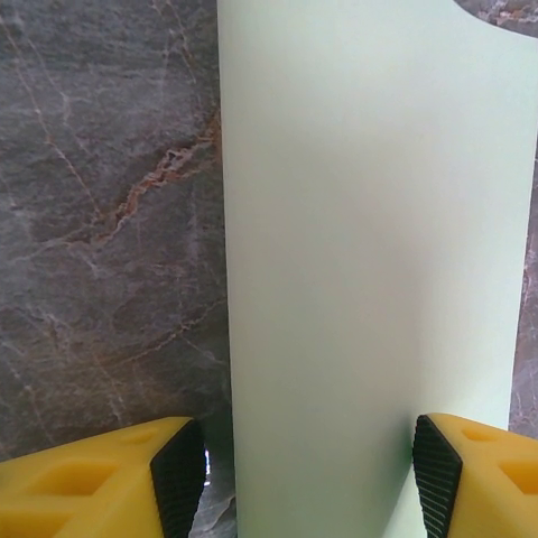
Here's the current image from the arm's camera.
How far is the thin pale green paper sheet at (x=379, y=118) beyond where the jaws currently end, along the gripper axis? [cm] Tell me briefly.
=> Roughly 2.8 cm ahead of the tips.
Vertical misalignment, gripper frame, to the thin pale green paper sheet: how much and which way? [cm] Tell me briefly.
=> That's 6.0 cm up, gripper frame.
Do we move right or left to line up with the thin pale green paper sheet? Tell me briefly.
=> It's right for the thin pale green paper sheet.
